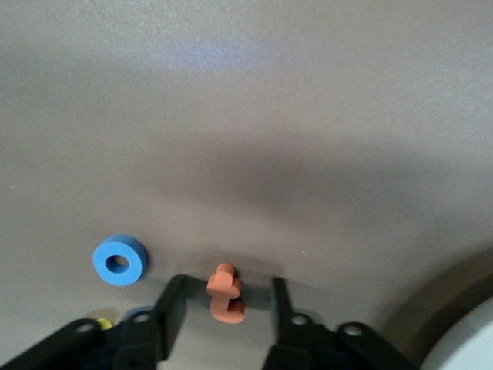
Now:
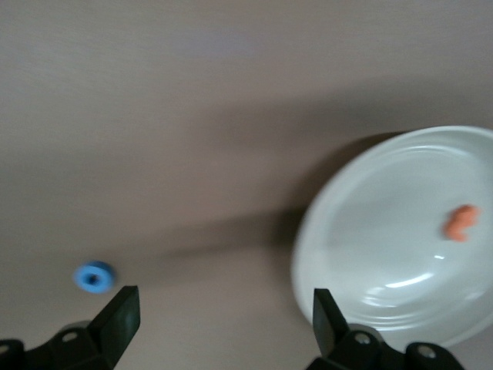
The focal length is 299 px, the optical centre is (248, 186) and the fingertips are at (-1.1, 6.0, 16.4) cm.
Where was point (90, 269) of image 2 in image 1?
[118, 248]
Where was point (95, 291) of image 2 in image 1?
[114, 282]
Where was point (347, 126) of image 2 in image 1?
out of view
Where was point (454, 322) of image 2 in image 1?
out of view
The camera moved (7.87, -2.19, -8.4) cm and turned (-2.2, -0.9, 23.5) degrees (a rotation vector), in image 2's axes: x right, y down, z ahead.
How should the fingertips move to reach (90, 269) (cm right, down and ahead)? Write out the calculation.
Match in image 1: (118, 248)
Lens distortion: small
With the camera's turn undone = (118, 248) rotated by (2.2, 0.9, -23.5) degrees = (157, 281)
Shift in x = 157 − 90 = 67 px
Pixels from centre = 157 − 248 = -91 px
Depth = (focal length × move right − pixels from centre × move ahead) / shift = (299 × 7.87 − (-91) × (-8.4)) / 67 = (2353.13 − 764.4) / 67 = 1588.73 / 67 = 23.7 cm
Right of the camera ≈ -12.7 cm
Down from the camera ≈ 6.7 cm
From the fingertips = (right, down, depth) − fingertips = (-12.7, 6.7, 23.7) − (-1.1, 6.0, 16.4) = (-11.6, 0.7, 7.3) cm
Would closing now pinch that exact spot? no
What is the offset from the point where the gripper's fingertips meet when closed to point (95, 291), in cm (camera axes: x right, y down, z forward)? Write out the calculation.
Match in image 1: (114, 282)
Lens distortion: small
With the camera's turn undone = (114, 282) rotated by (2.2, 0.9, -23.5) degrees = (167, 313)
Shift in x = 167 − 95 = 72 px
Pixels from centre = 167 − 248 = -81 px
Depth = (focal length × move right − pixels from centre × move ahead) / shift = (299 × 7.87 − (-81) × (-8.4)) / 72 = (2353.13 − 680.4) / 72 = 1672.73 / 72 = 23.2 cm
Right of the camera ≈ -12.0 cm
Down from the camera ≈ 8.3 cm
From the fingertips = (right, down, depth) − fingertips = (-12.0, 8.3, 23.2) − (-1.1, 6.0, 16.4) = (-10.9, 2.3, 6.8) cm
Would closing now pinch that exact spot? no
